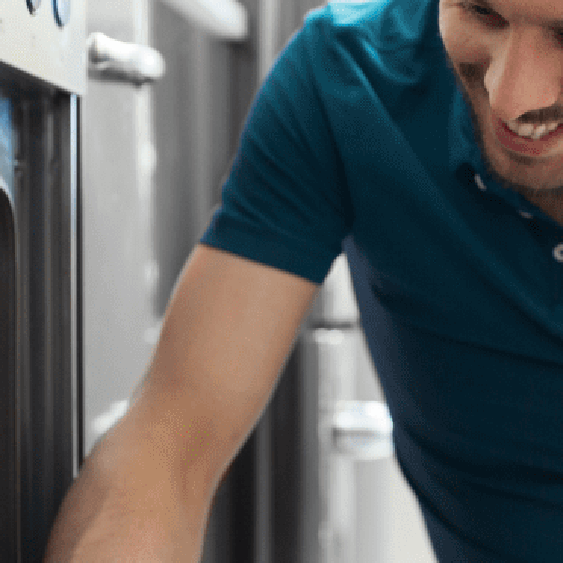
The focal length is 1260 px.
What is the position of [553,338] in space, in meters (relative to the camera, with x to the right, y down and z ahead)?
(0.27, 0.06, 1.25)

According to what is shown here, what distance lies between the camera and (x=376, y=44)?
1325 millimetres

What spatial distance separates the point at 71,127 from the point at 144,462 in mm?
293

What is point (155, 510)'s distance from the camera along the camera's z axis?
1.10 meters

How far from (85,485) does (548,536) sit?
540mm

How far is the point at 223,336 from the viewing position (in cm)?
123

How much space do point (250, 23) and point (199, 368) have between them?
62cm

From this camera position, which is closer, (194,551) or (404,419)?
(194,551)

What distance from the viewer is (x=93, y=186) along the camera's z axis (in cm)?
114

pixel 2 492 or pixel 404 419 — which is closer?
pixel 2 492

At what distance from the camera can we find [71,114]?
1028 mm

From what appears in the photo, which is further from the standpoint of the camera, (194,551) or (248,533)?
(248,533)

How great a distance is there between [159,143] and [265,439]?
1.48 feet

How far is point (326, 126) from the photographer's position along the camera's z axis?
129cm

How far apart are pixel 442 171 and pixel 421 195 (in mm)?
33

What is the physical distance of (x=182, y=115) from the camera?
58.2 inches

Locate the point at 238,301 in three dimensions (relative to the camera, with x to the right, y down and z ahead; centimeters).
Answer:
(-4, 2, 125)

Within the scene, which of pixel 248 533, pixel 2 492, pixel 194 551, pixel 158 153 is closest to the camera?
pixel 2 492

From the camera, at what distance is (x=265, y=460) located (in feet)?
5.38

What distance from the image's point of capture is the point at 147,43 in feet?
4.28

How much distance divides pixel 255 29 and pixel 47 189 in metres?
0.72

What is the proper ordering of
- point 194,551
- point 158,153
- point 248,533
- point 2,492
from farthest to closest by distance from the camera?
point 248,533
point 158,153
point 194,551
point 2,492

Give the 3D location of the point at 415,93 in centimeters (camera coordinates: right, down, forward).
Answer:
(14, -19, 129)
